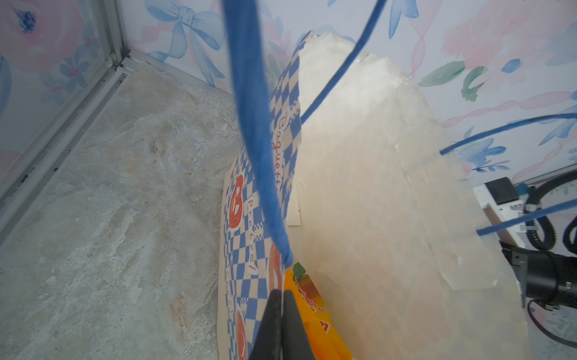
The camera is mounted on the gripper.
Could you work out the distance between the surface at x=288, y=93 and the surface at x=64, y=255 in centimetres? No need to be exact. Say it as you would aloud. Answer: thirty-three centimetres
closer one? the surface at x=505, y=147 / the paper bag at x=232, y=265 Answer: the paper bag at x=232, y=265
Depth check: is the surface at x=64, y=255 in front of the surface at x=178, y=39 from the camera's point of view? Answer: yes
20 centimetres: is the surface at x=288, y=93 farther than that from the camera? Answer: no
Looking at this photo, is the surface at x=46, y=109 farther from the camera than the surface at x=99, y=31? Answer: no
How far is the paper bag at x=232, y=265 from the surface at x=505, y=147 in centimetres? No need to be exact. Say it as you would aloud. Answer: eighty centimetres
